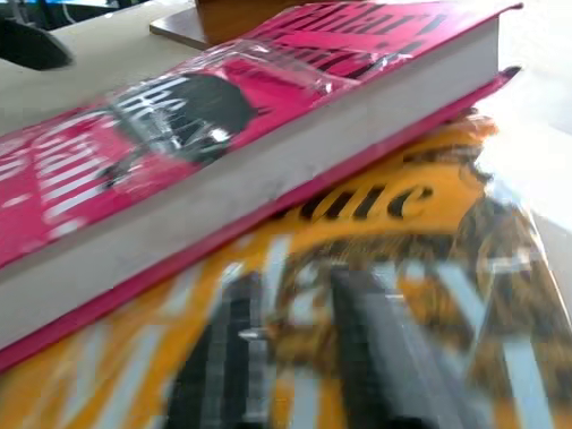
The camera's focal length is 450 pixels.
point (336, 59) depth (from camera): 6.6 in.
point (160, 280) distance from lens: 5.2 in.
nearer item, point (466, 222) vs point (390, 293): Point (390, 293).
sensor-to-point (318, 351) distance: 3.6 in.
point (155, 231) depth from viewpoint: 5.1 in.
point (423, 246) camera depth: 4.9 in.
